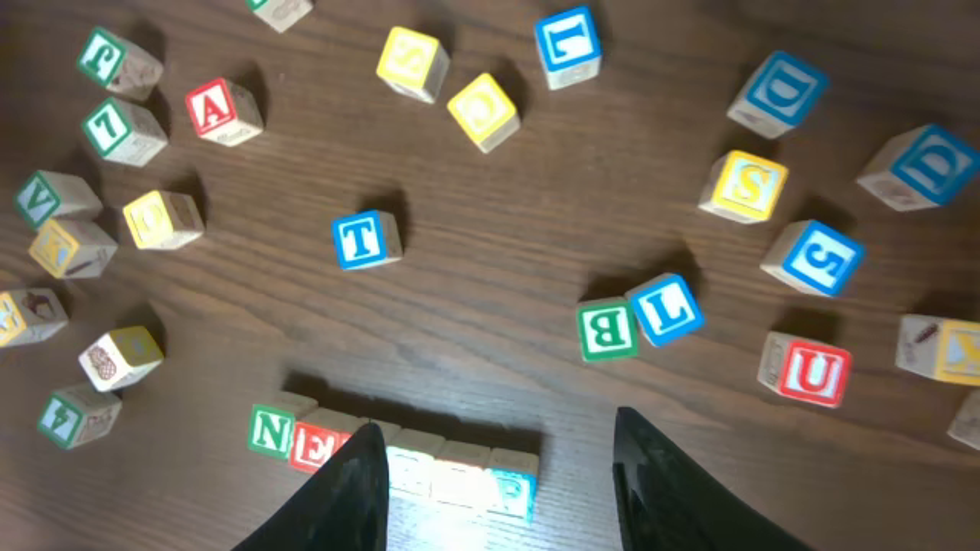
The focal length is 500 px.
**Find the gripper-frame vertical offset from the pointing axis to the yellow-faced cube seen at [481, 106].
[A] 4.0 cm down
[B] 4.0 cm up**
B

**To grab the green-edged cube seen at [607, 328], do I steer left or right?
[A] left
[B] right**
B

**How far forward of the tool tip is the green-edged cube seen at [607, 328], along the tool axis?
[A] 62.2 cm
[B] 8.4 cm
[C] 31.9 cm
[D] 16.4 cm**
D

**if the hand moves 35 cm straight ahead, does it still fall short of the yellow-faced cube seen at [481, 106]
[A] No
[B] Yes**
A

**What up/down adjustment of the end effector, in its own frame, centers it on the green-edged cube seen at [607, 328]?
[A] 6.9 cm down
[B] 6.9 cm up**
A

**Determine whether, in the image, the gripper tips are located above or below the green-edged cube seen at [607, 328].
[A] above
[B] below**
B

